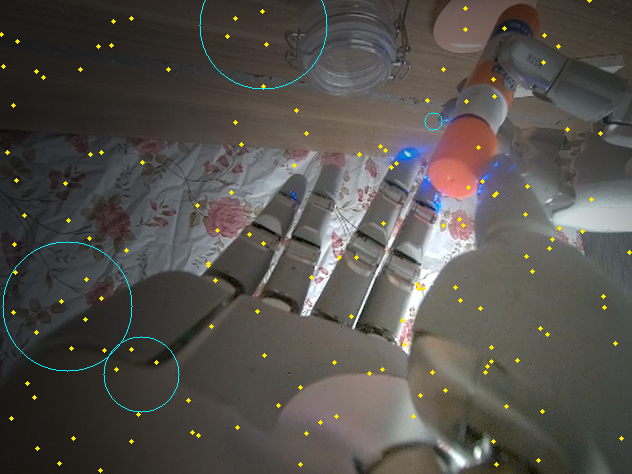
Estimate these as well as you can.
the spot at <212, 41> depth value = 35 cm
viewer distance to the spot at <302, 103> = 48 cm
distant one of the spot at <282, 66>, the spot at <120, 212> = the spot at <120, 212>
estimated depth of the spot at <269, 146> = 66 cm
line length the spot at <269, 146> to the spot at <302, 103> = 20 cm
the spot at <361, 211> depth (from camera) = 70 cm
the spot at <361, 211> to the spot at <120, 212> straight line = 48 cm
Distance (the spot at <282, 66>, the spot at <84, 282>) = 50 cm
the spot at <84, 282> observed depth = 59 cm
